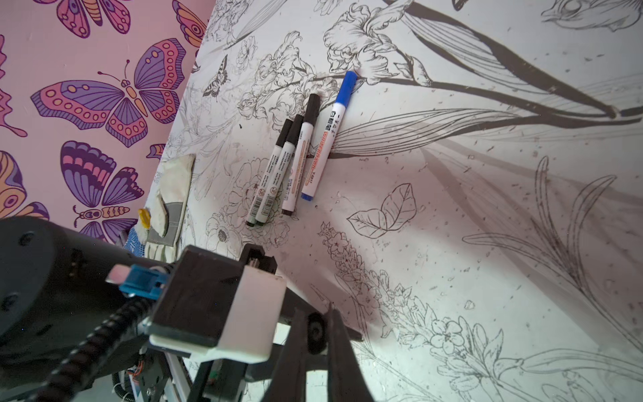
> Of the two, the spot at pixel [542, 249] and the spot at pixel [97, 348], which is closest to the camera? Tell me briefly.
the spot at pixel [97, 348]
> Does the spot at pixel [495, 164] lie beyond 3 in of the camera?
yes
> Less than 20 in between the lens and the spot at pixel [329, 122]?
yes
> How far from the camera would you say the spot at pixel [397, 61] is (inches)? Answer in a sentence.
I'd say 8.8 in.
